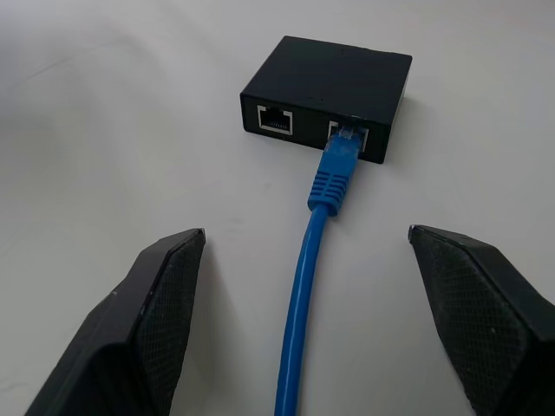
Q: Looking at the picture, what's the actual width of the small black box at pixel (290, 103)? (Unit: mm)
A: 58
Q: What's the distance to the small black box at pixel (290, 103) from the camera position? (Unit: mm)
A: 128
